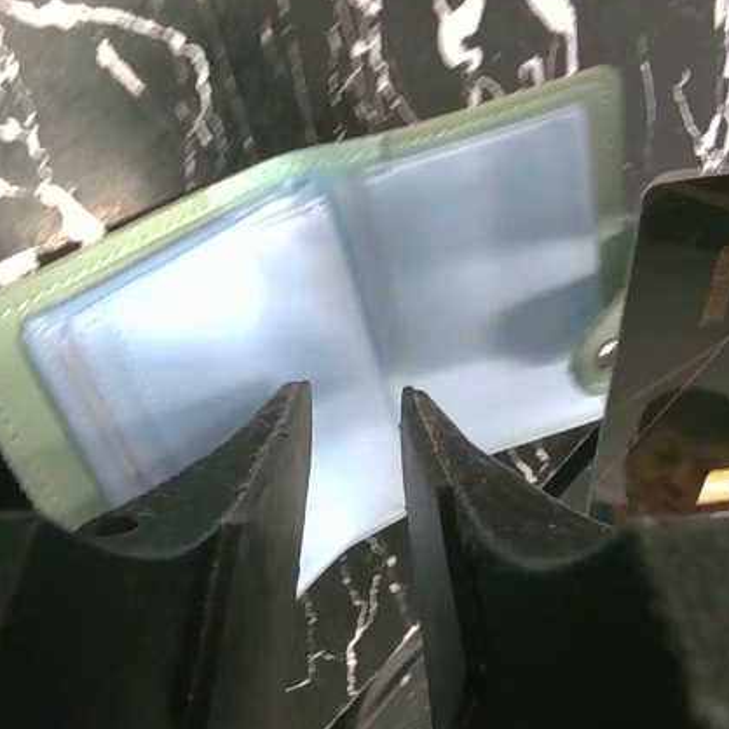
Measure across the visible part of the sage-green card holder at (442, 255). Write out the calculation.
Real size ≈ 15.1 cm
Edges: (30, 497), (623, 200)
Size in the image = sqrt((623 - 30)^2 + (497 - 200)^2) = 663 px
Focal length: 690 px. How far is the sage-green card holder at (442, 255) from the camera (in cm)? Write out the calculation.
Depth = focal length * real size / size in the image = 690 * 15.1 / 663 = 15.7 cm
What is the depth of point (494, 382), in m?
0.186
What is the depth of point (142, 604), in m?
0.047
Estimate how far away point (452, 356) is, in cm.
18.1
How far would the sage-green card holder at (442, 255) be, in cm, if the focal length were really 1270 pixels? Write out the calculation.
Depth = focal length * real size / size in the image = 1270 * 15.1 / 663 = 28.9 cm
